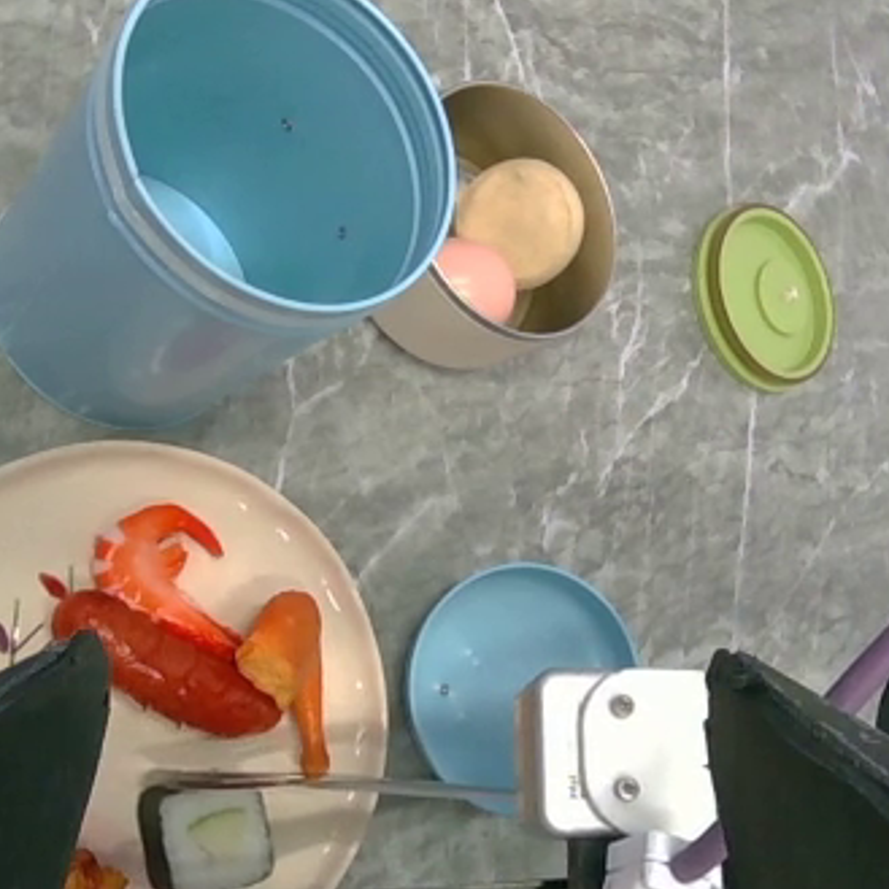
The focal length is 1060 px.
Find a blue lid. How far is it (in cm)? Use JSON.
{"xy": [522, 620], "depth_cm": 49.6}
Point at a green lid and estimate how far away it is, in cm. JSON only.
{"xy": [763, 295], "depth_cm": 63.1}
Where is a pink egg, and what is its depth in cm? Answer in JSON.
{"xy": [468, 266], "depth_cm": 46.4}
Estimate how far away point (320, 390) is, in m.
0.466
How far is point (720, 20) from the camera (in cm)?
66.0
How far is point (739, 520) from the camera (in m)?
0.613
